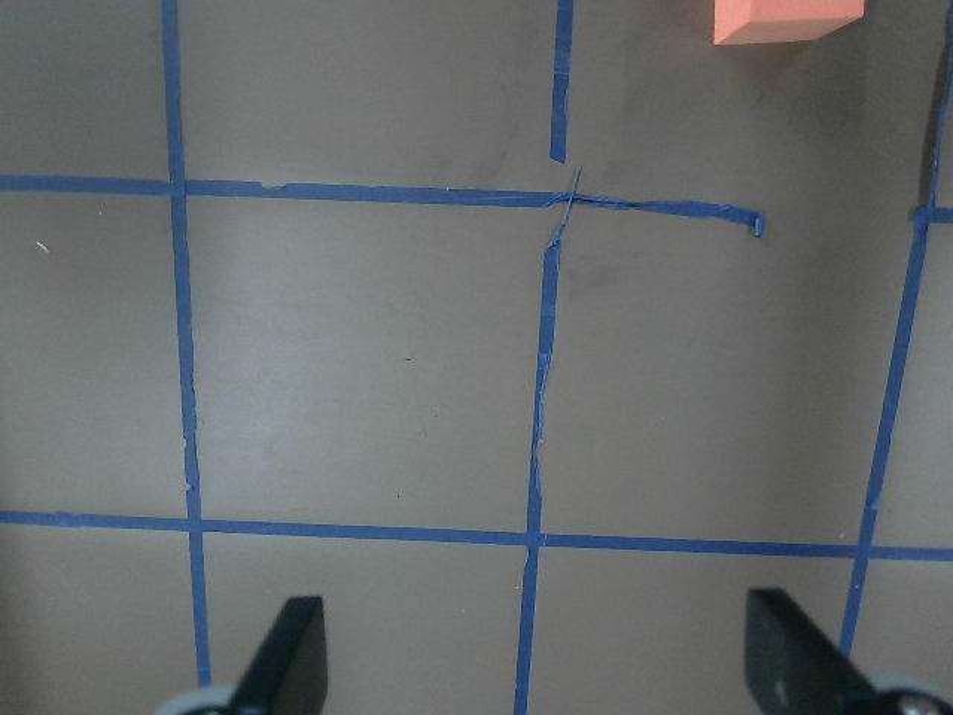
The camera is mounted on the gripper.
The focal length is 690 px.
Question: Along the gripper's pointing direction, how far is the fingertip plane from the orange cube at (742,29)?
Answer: 25.0 centimetres.

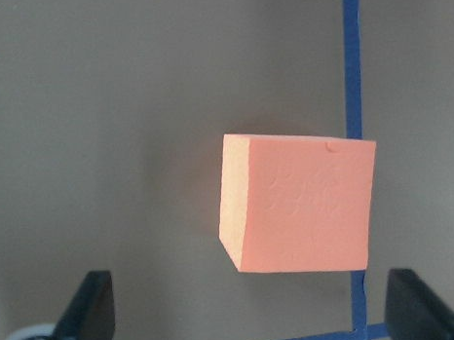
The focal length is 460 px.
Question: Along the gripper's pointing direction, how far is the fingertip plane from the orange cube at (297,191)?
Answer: 5.2 centimetres.

